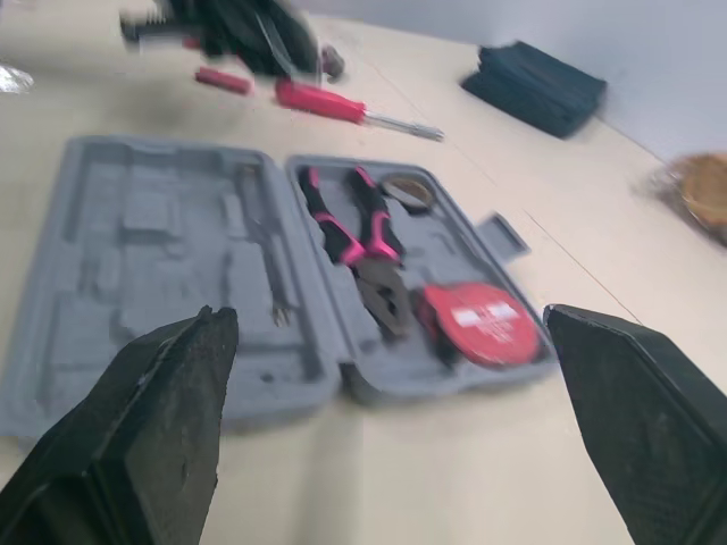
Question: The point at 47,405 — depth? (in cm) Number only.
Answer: 15.4

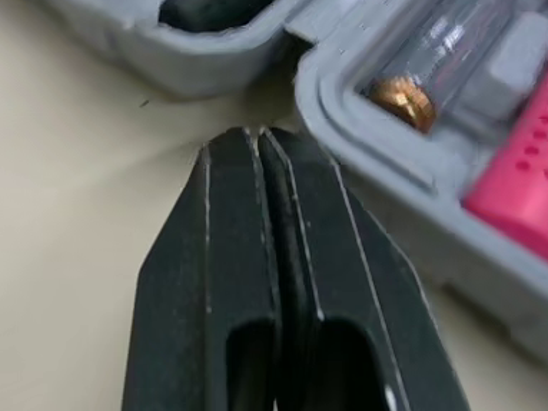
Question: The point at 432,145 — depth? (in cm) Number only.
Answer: 10.0

